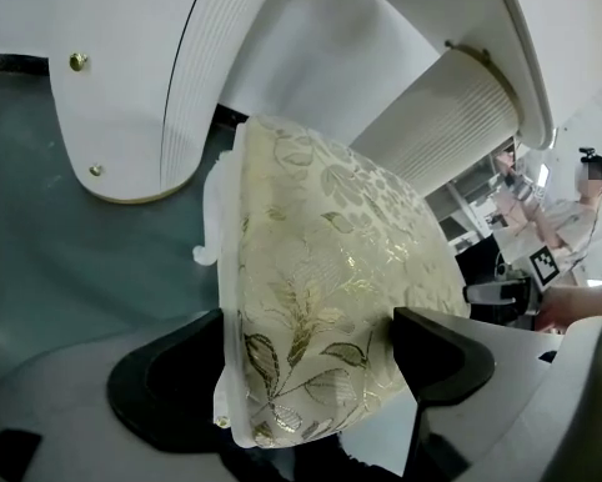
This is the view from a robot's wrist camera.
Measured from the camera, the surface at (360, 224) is 13 centimetres away.
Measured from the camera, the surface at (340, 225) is 12 centimetres away.
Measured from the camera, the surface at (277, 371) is 7 centimetres away.
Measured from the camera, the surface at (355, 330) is 10 centimetres away.
